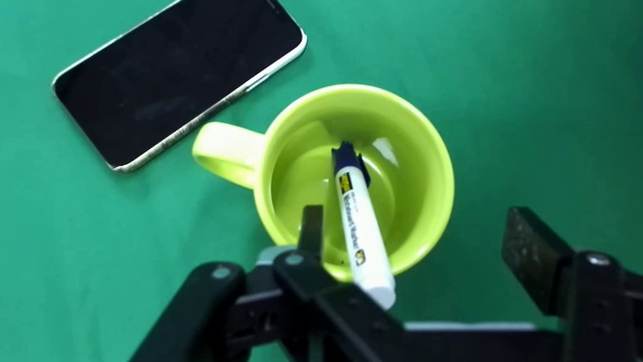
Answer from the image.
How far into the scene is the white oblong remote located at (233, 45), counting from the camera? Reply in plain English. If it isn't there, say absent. absent
Quick one: depth of the black phone located at (181, 66)? Reply in plain English. If it isn't there, say absent. The black phone located at (181, 66) lies at roughly 28.1 cm from the camera.
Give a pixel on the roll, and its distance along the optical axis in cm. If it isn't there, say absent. absent
